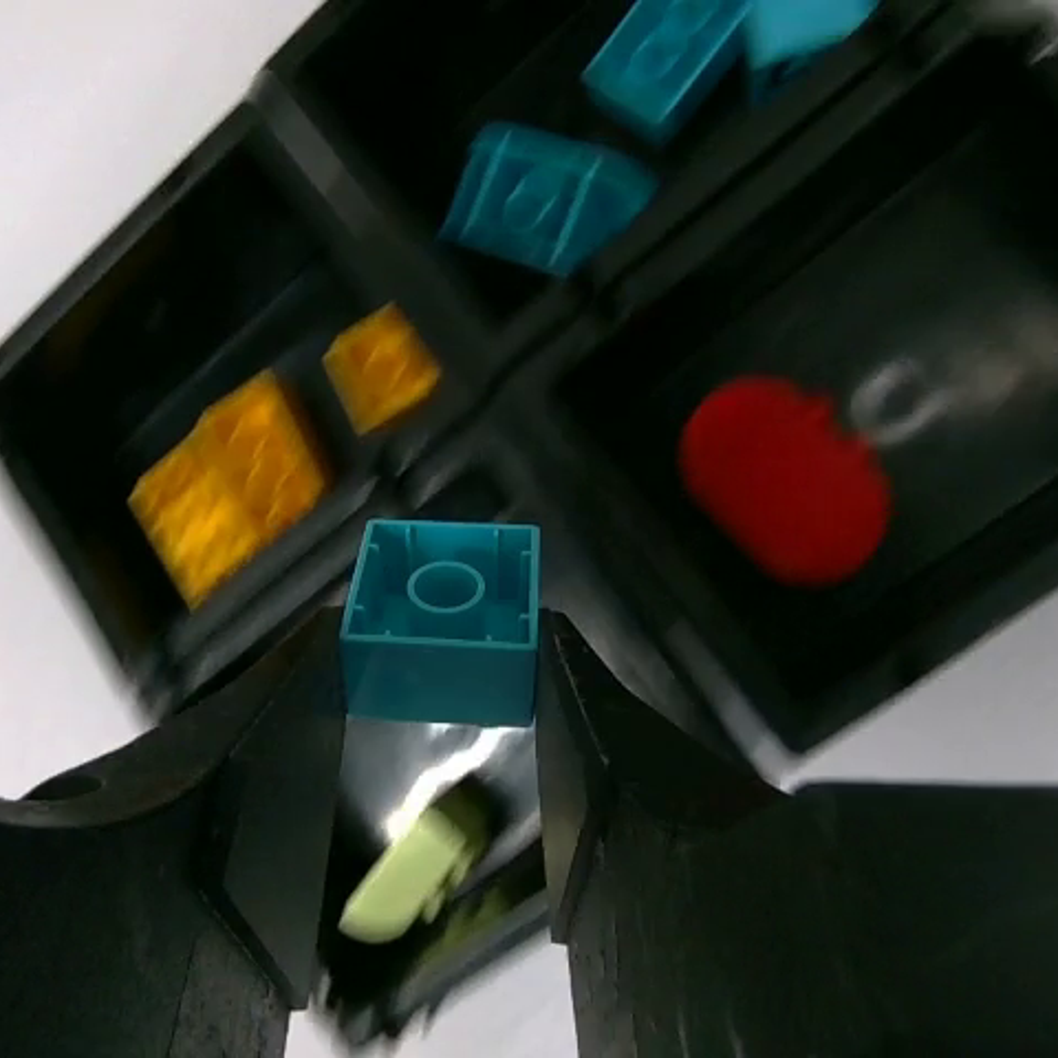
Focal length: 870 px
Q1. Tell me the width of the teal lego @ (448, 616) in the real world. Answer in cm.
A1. 3.0 centimetres

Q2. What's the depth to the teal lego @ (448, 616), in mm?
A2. 137 millimetres

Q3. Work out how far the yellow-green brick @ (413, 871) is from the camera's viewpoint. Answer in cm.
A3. 27.3 centimetres

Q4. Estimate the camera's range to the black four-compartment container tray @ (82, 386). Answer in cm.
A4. 30.1 centimetres

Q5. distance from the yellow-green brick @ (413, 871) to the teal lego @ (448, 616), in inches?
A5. 6.6 inches

